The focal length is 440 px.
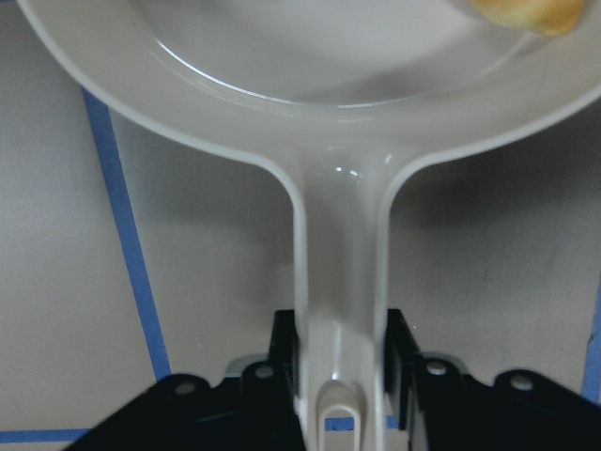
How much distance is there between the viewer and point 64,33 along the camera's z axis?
0.467 feet

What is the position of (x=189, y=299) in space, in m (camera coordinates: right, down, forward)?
(-0.061, 0.039, 0.227)

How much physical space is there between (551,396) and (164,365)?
7.87 inches

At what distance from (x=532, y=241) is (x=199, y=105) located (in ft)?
0.547

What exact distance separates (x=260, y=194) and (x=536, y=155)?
0.127 meters

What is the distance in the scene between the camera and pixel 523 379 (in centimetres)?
10.3

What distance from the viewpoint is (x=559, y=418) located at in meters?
0.091

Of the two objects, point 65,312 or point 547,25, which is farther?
point 65,312

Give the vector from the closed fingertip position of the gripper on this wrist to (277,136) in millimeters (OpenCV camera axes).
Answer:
(-23, -72, 9)

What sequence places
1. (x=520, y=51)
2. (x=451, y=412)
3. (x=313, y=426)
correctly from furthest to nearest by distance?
(x=520, y=51) > (x=313, y=426) > (x=451, y=412)

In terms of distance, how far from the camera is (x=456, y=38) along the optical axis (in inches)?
7.12

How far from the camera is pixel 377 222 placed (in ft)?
0.491

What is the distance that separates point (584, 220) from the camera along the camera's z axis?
8.24 inches

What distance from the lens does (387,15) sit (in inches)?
7.05

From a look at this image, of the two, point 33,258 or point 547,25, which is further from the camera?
point 33,258

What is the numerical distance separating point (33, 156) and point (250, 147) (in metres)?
0.119

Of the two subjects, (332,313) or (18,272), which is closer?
(332,313)

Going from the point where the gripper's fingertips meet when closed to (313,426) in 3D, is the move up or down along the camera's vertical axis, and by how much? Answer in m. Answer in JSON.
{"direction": "down", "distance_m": 0.031}

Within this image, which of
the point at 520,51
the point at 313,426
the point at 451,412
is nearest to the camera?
the point at 451,412

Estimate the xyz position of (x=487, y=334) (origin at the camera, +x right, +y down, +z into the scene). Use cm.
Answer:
(9.5, 5.8, 23.2)

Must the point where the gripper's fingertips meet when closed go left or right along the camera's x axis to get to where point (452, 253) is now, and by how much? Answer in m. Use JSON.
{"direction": "right", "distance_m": 0.059}

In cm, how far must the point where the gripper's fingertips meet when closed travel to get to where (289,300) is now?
7.0

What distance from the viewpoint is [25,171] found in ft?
0.671

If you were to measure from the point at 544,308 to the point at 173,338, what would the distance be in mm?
195

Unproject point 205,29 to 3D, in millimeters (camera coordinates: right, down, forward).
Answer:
(-42, -80, 180)

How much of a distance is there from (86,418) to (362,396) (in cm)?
18.9

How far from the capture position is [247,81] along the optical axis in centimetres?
18.7
